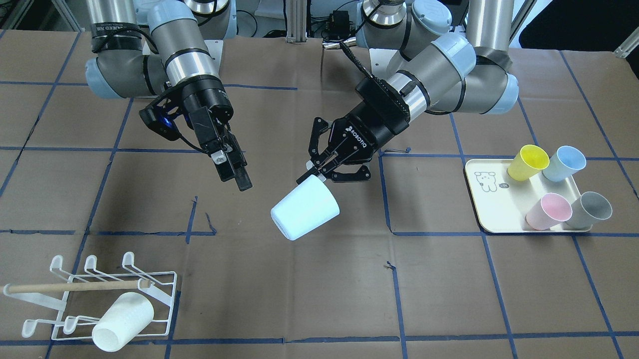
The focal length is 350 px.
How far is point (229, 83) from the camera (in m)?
1.084
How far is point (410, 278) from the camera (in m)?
0.812
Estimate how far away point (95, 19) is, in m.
0.603
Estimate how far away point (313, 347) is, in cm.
72.7
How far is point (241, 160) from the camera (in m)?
0.581
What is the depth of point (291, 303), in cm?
77.0
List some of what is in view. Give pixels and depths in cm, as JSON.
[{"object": "aluminium frame post", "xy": [296, 10], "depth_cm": 109.2}]
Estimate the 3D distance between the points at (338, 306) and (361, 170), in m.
0.382
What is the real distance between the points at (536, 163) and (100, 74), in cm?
102.7
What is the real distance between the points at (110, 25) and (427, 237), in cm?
79.6
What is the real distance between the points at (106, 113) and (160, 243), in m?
0.454
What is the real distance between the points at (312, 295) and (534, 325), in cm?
50.0
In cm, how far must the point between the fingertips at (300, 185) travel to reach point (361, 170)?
9.6
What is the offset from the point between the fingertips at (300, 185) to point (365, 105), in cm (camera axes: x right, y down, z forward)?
9.9, -11.9, -1.9
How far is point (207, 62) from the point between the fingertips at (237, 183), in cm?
20.0
